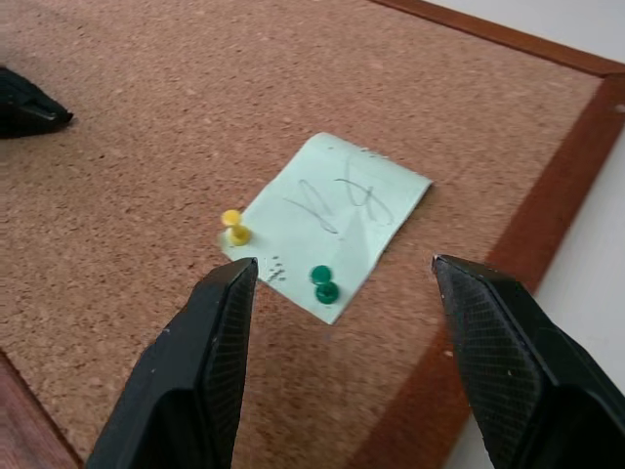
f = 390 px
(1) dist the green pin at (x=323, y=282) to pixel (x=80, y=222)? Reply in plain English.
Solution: The distance is about 92 mm.
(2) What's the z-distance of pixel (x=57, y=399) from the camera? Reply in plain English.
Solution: It's roughly 103 mm from the lens.
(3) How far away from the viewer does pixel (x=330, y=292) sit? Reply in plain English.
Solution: Its depth is about 120 mm.
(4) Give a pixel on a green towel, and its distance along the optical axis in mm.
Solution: I don't see any green towel in this image.
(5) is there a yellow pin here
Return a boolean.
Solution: True
